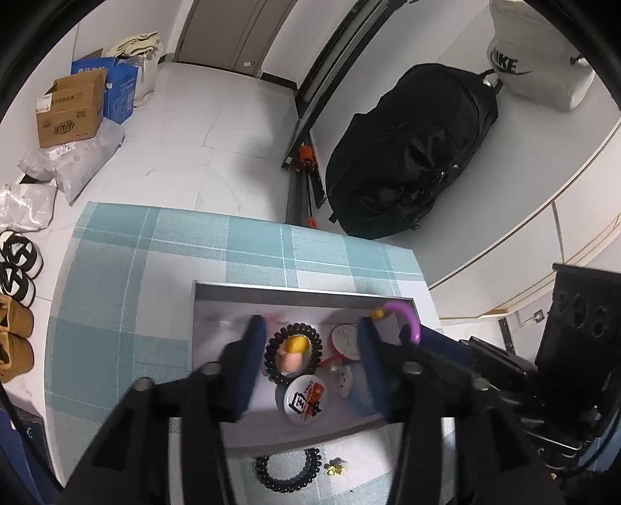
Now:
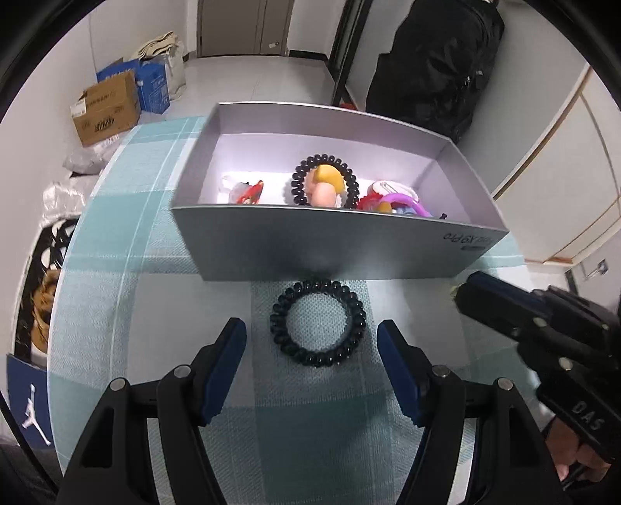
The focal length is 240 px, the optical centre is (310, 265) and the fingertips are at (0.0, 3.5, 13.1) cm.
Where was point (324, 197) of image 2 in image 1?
[292, 363]
